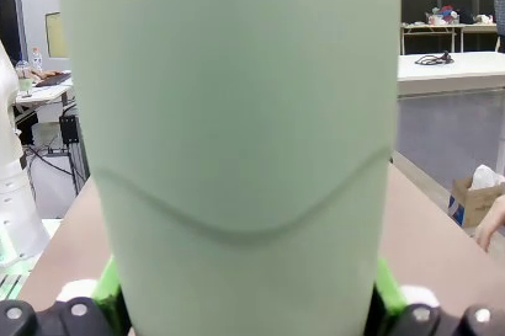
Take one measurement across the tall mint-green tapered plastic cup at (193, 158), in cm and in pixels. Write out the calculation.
Physical size ≈ 5.7 cm
Edge pixels: (89, 158), (387, 158)
Size in pixels = 387 - 89 = 298 px
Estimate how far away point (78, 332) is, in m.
0.09
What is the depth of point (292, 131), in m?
0.07
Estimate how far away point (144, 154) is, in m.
0.07
